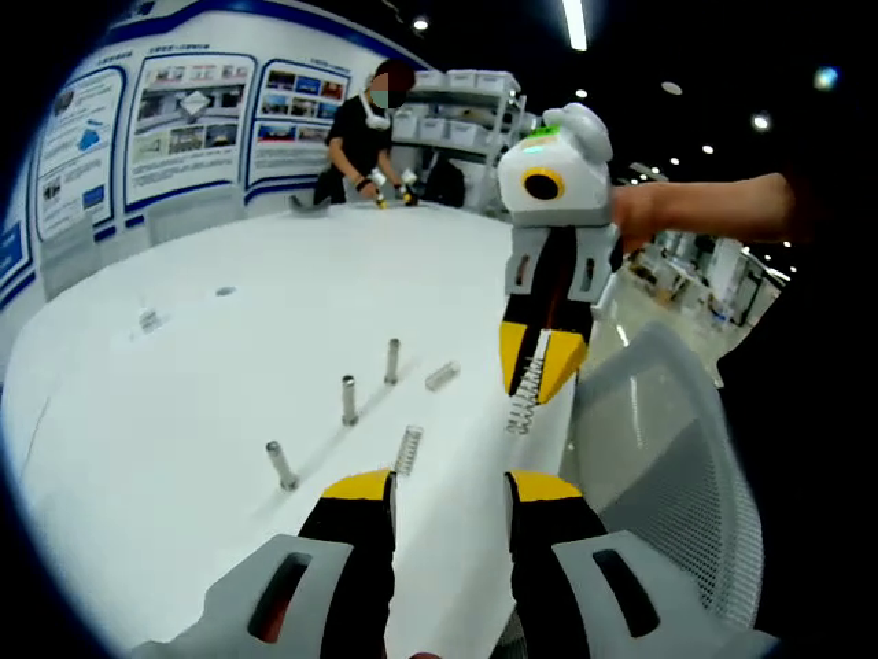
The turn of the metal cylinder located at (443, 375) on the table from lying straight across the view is 50 degrees.
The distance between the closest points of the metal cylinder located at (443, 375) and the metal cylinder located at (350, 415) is 9.6 centimetres.
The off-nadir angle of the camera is 59 degrees.
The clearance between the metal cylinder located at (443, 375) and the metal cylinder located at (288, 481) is 18.5 centimetres.
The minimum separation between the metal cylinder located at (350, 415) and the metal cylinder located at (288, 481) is 7.9 centimetres.
